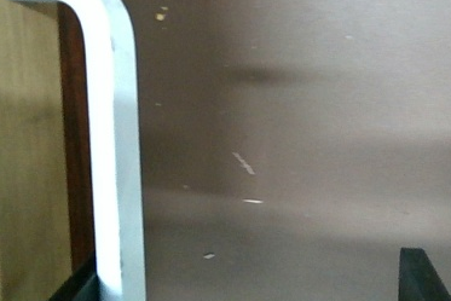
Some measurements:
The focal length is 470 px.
The handle bar at (114,151) is at a depth of 13cm.
Depth aside, aligning with the handle bar at (114,151) needs a move of 4cm to the left and 5cm up.
